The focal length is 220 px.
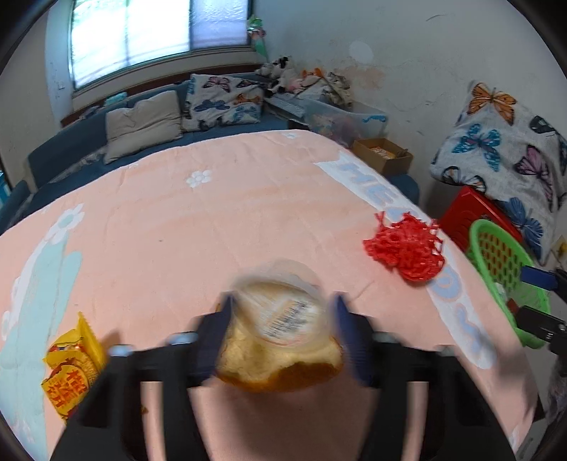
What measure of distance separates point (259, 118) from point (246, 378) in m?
1.647

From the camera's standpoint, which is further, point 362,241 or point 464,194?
point 464,194

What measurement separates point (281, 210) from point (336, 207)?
0.224 ft

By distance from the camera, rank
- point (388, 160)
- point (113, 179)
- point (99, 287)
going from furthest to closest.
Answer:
point (388, 160)
point (113, 179)
point (99, 287)

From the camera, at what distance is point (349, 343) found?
8.3 cm

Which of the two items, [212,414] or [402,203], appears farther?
[402,203]

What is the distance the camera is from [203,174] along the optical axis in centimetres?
30.8

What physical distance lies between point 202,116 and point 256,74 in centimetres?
62.5

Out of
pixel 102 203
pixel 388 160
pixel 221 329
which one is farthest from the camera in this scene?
pixel 388 160

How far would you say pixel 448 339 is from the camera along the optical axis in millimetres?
143

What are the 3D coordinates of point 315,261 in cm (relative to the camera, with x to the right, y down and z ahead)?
(3.0, 2.9, 20.3)

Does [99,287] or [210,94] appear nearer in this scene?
[99,287]

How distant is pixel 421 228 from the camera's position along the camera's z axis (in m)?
0.168

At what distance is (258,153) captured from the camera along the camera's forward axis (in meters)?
0.359

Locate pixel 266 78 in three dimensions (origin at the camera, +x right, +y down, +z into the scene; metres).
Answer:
(-0.140, -1.257, 1.493)

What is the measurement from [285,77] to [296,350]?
5.865ft

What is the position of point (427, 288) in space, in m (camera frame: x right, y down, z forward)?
(0.148, 0.057, 0.184)

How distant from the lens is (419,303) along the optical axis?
171 millimetres

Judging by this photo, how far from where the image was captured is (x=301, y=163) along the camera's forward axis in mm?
340

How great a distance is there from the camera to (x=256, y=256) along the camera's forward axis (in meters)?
0.205

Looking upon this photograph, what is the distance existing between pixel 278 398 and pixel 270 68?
1955 millimetres

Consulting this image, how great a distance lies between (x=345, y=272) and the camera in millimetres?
195

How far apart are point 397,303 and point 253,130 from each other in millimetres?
1348
